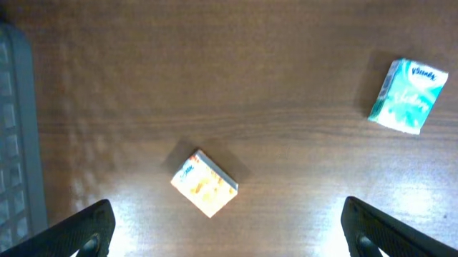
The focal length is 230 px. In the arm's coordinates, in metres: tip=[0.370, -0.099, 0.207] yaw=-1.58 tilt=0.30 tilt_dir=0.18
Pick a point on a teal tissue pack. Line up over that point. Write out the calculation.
Teal tissue pack: pixel (413, 82)
Spot straight below the gripper: (238, 128)
Offset right in the picture ≈ 0.196 m
Offset up in the picture ≈ 0.062 m
Picture right, in the arm's axes = (cos(yaw), sin(yaw)) = (cos(-1.58), sin(-1.58)) = (-0.009, -1.000)
Picture up, in the arm's axes = (-sin(yaw), cos(yaw)) = (1.000, -0.009)
Move = offset right × picture right + offset up × picture up = 0.196 × (-0.009, -1.000) + 0.062 × (1.000, -0.009) = (0.060, -0.197) m
Target = tip + move = (0.370, -0.099) + (0.060, -0.197) = (0.430, -0.296) m
Length of the move = √(0.060² + (-0.197)²) = 0.206 m
Lined up to begin with (within 0.02 m)? 0.206 ≥ 0.02, so no
